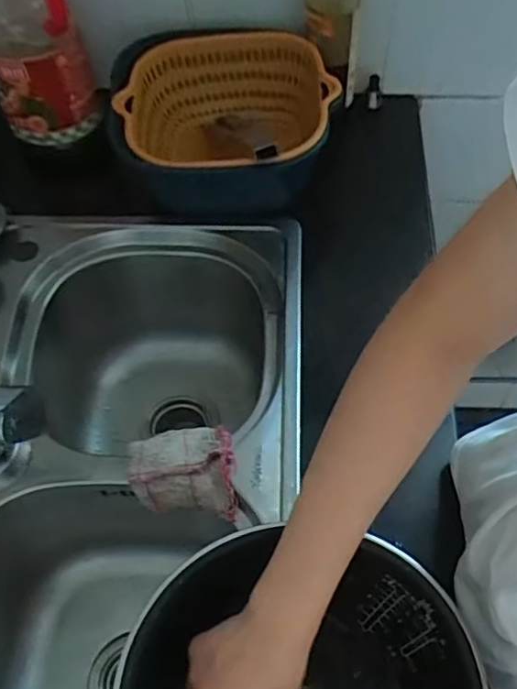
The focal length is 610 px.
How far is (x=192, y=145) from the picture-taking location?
865 millimetres

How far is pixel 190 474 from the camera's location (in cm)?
58.4

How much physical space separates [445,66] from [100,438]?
0.718m

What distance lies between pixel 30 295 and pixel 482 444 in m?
0.494

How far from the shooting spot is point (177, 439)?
24.21 inches

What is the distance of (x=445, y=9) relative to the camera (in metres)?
0.936

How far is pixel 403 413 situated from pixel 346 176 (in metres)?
0.605

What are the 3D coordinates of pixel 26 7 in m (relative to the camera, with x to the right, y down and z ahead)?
(-0.217, -0.302, 0.701)

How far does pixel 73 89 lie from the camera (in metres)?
0.776

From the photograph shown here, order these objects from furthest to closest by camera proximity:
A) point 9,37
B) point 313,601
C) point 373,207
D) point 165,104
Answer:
point 373,207, point 165,104, point 9,37, point 313,601

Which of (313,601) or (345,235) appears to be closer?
(313,601)

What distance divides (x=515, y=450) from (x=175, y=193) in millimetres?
546

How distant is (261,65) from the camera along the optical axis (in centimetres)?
85.2

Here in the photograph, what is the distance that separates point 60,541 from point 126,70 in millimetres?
551

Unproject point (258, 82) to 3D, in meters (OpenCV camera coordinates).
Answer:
(0.007, -0.303, 0.864)

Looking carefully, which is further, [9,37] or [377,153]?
[377,153]

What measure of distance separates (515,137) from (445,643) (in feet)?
1.026

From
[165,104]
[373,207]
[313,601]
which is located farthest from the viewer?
[373,207]

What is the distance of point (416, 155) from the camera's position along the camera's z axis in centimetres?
96.1

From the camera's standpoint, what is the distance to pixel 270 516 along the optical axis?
554 millimetres

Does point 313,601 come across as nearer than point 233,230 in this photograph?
Yes

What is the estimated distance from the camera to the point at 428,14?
0.915 metres

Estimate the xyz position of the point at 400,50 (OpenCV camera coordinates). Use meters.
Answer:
(0.191, -0.359, 0.901)
